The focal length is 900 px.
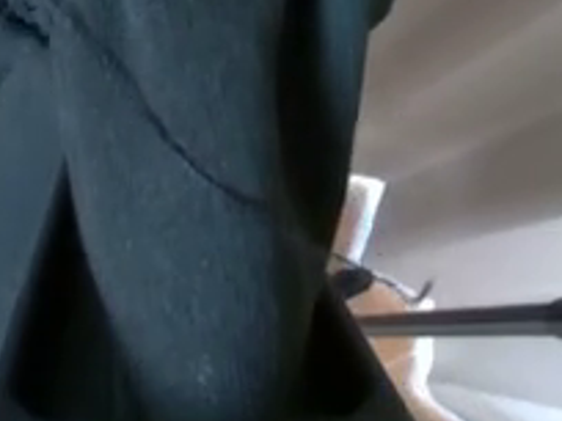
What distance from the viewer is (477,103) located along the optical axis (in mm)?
1053

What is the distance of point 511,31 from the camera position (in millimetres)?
902

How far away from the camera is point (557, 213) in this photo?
95.7cm

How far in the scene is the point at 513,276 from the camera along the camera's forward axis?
3.678ft

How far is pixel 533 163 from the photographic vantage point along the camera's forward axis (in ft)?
3.36

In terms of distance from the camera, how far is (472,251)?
1.14 metres

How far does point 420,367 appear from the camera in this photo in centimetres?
140.6
